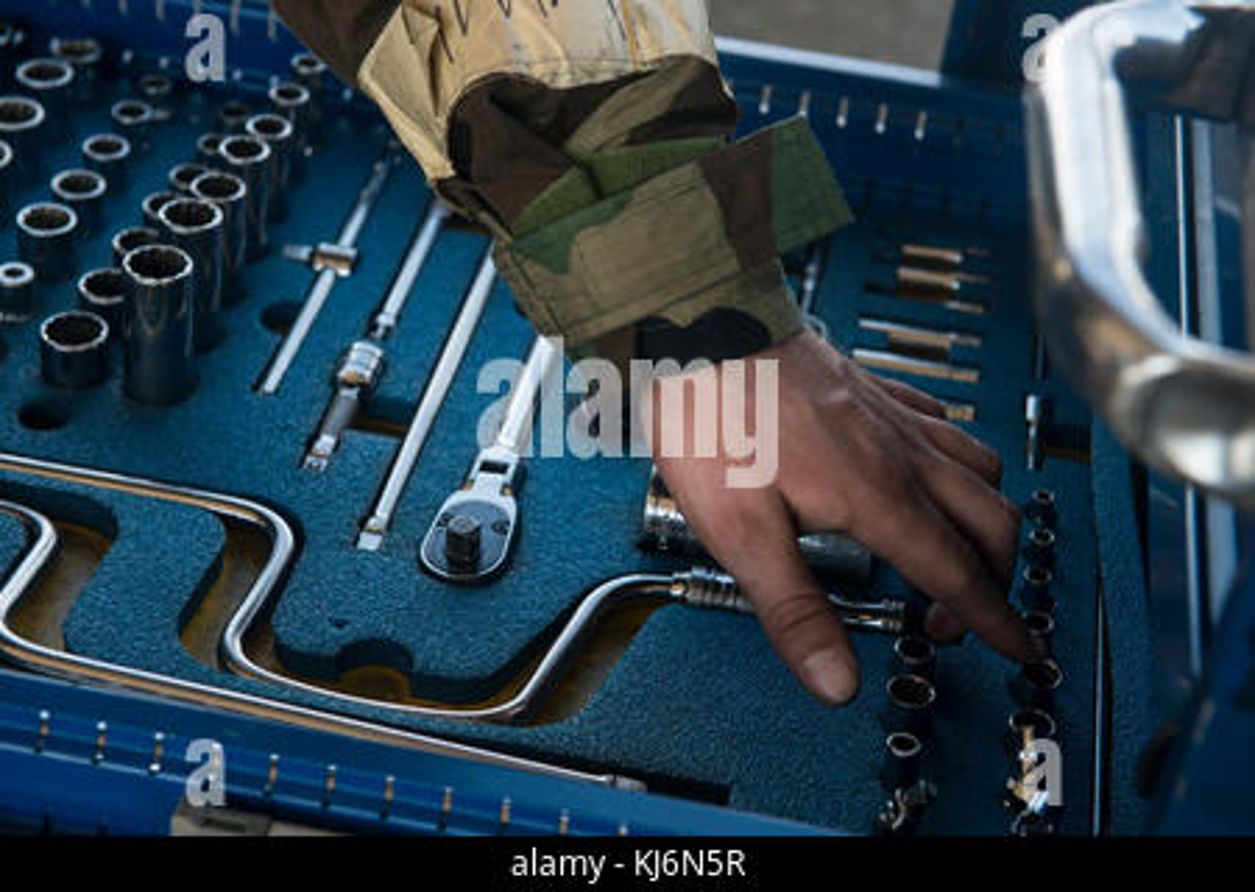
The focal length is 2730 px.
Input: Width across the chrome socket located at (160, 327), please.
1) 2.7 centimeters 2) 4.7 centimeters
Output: 1
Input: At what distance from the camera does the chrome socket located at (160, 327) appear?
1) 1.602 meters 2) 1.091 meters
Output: 2
